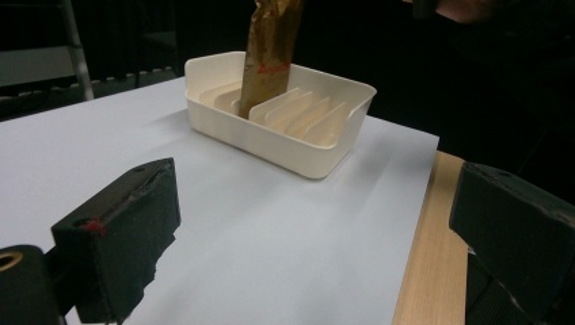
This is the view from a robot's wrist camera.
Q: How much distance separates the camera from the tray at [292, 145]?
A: The distance from the camera to the tray at [292, 145] is 33.4 cm.
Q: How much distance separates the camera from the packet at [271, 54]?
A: The distance from the camera to the packet at [271, 54] is 35.3 cm.
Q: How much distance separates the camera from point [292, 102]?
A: The distance from the camera to point [292, 102] is 39.4 cm.
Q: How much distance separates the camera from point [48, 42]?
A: The distance from the camera to point [48, 42] is 186.5 cm.
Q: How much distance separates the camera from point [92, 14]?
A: The distance from the camera to point [92, 14] is 208.6 cm.
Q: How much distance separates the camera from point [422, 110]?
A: The distance from the camera to point [422, 110] is 81.3 cm.
